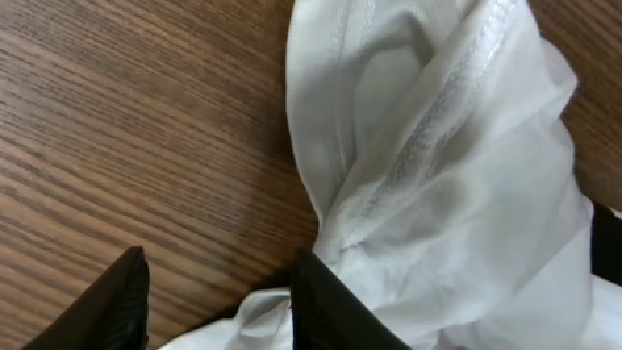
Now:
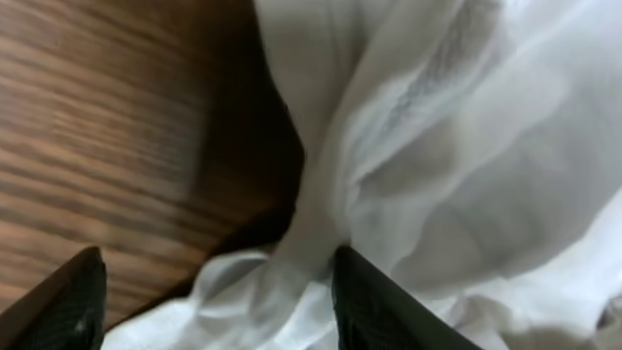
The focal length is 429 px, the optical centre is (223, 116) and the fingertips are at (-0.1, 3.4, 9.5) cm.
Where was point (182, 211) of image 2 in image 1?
[233, 252]
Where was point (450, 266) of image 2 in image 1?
[421, 310]
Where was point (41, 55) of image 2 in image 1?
[159, 149]
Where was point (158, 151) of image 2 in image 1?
[221, 210]
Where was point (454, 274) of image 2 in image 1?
[424, 315]
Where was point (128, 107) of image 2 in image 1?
[205, 181]
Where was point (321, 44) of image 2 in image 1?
[331, 151]
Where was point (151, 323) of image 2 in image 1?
[205, 336]
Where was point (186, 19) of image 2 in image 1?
[245, 131]
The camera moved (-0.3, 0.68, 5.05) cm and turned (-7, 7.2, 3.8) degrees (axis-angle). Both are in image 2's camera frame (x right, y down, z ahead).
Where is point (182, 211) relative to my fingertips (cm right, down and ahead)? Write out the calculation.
Same point in image 1: (233, 252)
Lens distortion: small, but the point shifts too little to triangulate reliably
Estimated depth ≈ 10.3 cm
Right of the camera = (x − centre x) × depth ÷ focal length = (182 − 223) × 10.3 ÷ 429 = -1.0 cm
Down from the camera = (y − centre y) × depth ÷ focal length = (211 − 116) × 10.3 ÷ 429 = 2.3 cm
From the fingertips = (right, down, depth) − fingertips = (-1.0, 2.3, 10.3) − (-0.1, 3.4, 9.5) = (-0.9, -1.1, 0.8) cm
Between the fingers? maybe
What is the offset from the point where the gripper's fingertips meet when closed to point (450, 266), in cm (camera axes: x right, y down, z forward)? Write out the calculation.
Same point in image 1: (421, 310)
Lens distortion: small
With the camera's turn undone = (421, 310) rotated by (7, -7.2, -3.8) degrees = (362, 232)
Shift in x = 362 − 450 = -88 px
Pixels from centre = 362 − 223 = 139 px
Depth = (focal length × move right − pixels from centre × move ahead) ÷ shift = (429 × (-0.3) − 139 × 5.05) ÷ (-88) = (-128.7 − 701.95) ÷ (-88) = -830.65 ÷ (-88) = 9.4 cm
Right of the camera = (x − centre x) × depth ÷ focal length = (450 − 223) × 9.4 ÷ 429 = 5.0 cm
Down from the camera = (y − centre y) × depth ÷ focal length = (266 − 116) × 9.4 ÷ 429 = 3.3 cm
From the fingertips = (right, down, depth) − fingertips = (5.0, 3.3, 9.4) − (-0.1, 3.4, 9.5) = (5.1, -0.1, -0.1) cm
Between the fingers? no
